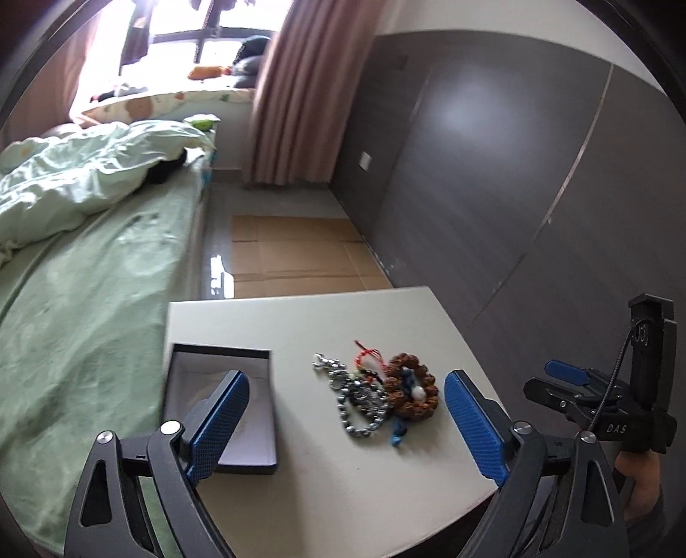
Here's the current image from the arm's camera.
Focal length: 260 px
What's the depth to the point at (x=426, y=433) (cm)? A rough figure will do.
~28 cm

Checking: how far is the point at (x=454, y=274) from my camera right now (cm)? A rough figure will do.
~85 cm

The point at (x=180, y=322) — depth (cm)? A rough figure will do.
~30 cm

Depth reading at the point at (x=350, y=147) (cm)? A rough figure will do.
~144 cm

What's the depth of the point at (x=312, y=83) in this frame (cm)? A rough figure will do.
~112 cm

